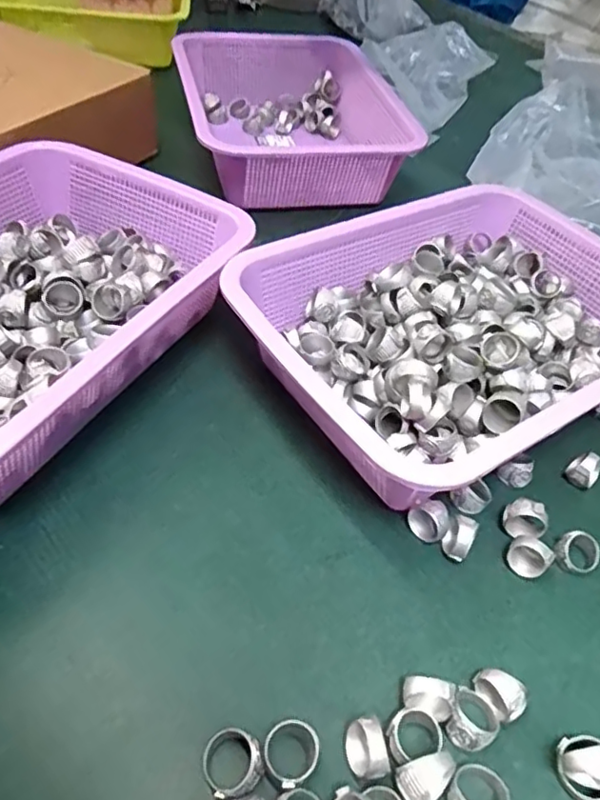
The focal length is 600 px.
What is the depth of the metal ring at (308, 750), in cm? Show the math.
Edge pixels: (291, 718), (291, 789)
Physical size ≈ 3.3 cm
Size in the image = 789 − 718 = 71 px
Distance = focal length × physical size / size in the image = 600 × 3.3 / 71 = 27.9 cm
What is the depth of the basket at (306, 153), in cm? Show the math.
Edge pixels: (192, 124), (420, 124)
Physical size ≈ 25.3 cm
Size in the image = 420 − 192 = 228 px
Distance = focal length × physical size / size in the image = 600 × 25.3 / 228 = 66.6 cm
